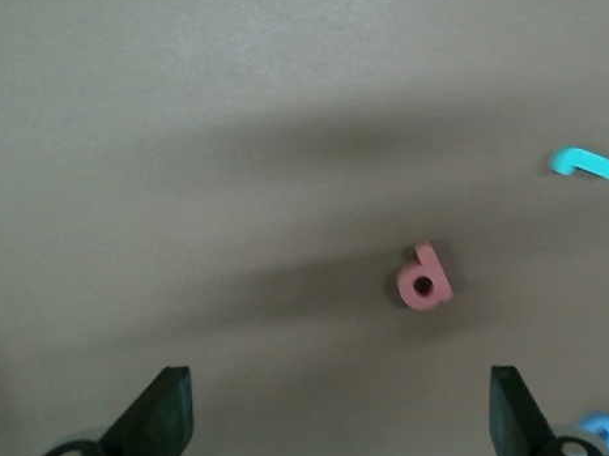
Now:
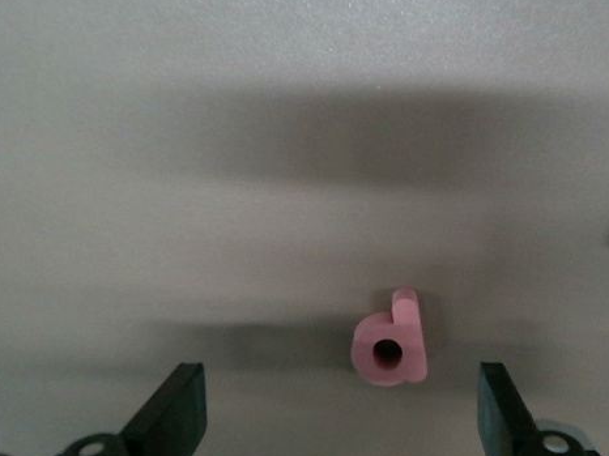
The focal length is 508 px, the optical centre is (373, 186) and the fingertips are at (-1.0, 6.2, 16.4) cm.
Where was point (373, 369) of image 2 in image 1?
[416, 298]
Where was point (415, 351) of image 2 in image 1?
[440, 280]
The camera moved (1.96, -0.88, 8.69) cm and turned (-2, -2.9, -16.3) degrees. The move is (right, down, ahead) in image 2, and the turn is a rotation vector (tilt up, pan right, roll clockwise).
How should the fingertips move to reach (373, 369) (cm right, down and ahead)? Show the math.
Same point in image 1: (416, 298)
Lens distortion: small
Without the rotation = (416, 298) rotated by (2, 2.9, 16.3) degrees = (411, 291)
Shift in y = 291 - 369 = -78 px
Pixels from centre = 291 - 186 = 105 px
Depth = (focal length · move down - pixels from centre · move ahead) / shift = (508 · (-0.88) - 105 · 8.69) / (-78) = (-447.04 - 912.45) / (-78) = -1359.49 / (-78) = 17.4 cm
Right of the camera = (x - centre x) · depth / focal length = (373 - 373) · 17.4 / 508 = 0.0 cm
Down from the camera = (y - centre y) · depth / focal length = (369 - 186) · 17.4 / 508 = 6.3 cm
From the fingertips = (right, down, depth) - fingertips = (0.0, 6.3, 17.4) - (-1.0, 6.2, 16.4) = (1.0, 0.1, 1.0) cm
If I closed now, would that point be between the fingertips? maybe
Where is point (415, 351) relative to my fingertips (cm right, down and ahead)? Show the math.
Same point in image 1: (440, 280)
Lens distortion: small
Without the rotation = (440, 280) rotated by (2, 2.9, 16.3) degrees = (439, 281)
Shift in y = 281 - 351 = -70 px
Pixels from centre = 281 - 186 = 95 px
Depth = (focal length · move down - pixels from centre · move ahead) / shift = (508 · (-0.88) - 95 · 8.69) / (-70) = (-447.04 - 825.55) / (-70) = -1272.59 / (-70) = 18.2 cm
Right of the camera = (x - centre x) · depth / focal length = (415 - 373) · 18.2 / 508 = 1.5 cm
Down from the camera = (y - centre y) · depth / focal length = (351 - 186) · 18.2 / 508 = 5.9 cm
From the fingertips = (right, down, depth) - fingertips = (1.5, 5.9, 18.2) - (-1.0, 6.2, 16.4) = (2.5, -0.3, 1.8) cm
If I closed now, would that point be between the fingertips? no
